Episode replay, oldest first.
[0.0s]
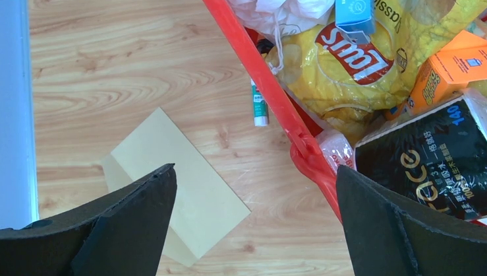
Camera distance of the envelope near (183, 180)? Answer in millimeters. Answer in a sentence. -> It's 450 mm away.
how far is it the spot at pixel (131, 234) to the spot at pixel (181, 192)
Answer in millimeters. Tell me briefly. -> Around 361 mm, point to point.
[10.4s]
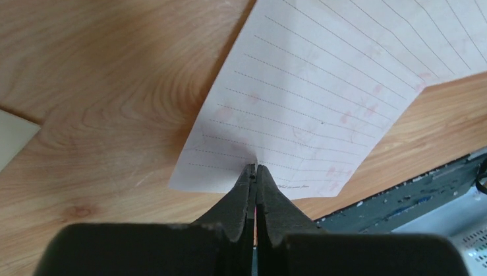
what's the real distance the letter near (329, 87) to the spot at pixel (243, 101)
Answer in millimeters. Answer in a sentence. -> The distance is about 49 mm.
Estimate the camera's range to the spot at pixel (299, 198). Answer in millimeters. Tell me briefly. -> Estimated at 215 mm.
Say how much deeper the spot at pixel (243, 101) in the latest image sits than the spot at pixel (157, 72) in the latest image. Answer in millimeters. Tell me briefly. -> Approximately 25 mm.
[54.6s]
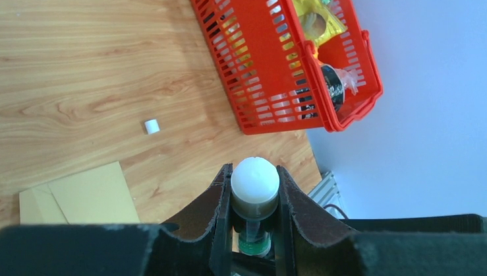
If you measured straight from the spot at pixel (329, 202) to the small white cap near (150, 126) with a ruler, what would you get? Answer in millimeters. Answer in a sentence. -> It's about 613 mm.
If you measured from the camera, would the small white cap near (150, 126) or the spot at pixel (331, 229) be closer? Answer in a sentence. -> It's the spot at pixel (331, 229).
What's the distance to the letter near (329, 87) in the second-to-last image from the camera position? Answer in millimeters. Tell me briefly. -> 150 mm from the camera.
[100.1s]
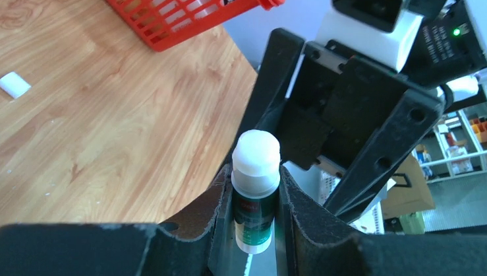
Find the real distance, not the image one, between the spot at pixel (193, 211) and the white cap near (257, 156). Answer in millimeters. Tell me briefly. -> roughly 28 mm
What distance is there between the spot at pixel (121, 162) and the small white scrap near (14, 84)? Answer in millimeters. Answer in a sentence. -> The distance is about 144 mm.
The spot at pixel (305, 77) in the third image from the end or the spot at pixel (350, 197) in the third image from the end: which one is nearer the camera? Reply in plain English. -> The spot at pixel (305, 77) in the third image from the end, I think.
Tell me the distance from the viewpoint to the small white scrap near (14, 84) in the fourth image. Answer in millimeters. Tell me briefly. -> Estimated at 302 mm.
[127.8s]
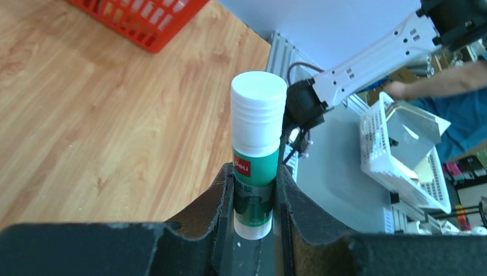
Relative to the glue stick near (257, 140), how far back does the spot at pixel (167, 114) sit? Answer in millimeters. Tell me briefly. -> Roughly 378 mm farther from the camera.
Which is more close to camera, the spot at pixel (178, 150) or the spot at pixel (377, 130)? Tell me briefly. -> The spot at pixel (178, 150), by the look of it.
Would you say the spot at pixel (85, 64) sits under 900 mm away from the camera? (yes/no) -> Yes
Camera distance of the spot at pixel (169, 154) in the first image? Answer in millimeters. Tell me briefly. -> 456 mm.
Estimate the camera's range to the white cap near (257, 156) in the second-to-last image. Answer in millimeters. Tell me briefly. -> Close to 100 mm.
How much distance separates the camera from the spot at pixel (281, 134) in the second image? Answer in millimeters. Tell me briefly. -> About 158 mm.
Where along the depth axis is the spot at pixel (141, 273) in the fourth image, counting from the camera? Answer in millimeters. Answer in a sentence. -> That's 37 mm.
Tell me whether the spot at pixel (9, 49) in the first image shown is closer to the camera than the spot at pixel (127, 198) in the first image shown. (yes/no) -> No
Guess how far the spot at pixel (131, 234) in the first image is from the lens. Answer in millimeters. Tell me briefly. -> Estimated at 98 mm.
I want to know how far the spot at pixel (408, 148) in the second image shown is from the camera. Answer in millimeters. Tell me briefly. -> Around 238 mm.
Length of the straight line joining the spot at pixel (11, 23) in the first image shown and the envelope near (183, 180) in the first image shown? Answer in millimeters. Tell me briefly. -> 418 mm or so.
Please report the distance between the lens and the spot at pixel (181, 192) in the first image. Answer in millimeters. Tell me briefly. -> 450 mm.
